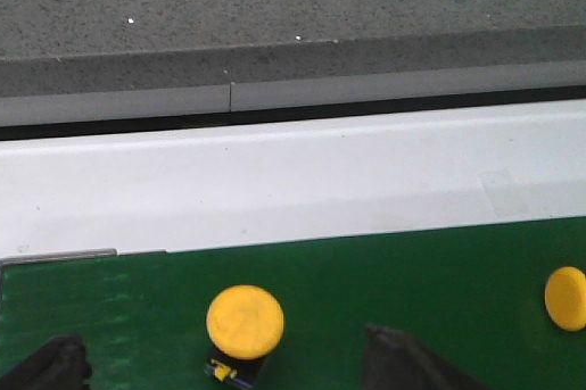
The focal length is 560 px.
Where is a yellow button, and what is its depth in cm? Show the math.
Pixel: (246, 322)
Edge pixels: (206, 322), (283, 322)
Apparent size = 283 - 206 = 77 px
True size ≈ 4.1 cm
Distance = focal length · true size / apparent size = 560 · 4.1 / 77 = 29.8 cm
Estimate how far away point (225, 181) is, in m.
0.497
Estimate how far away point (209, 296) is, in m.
0.368
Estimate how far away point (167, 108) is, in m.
0.513
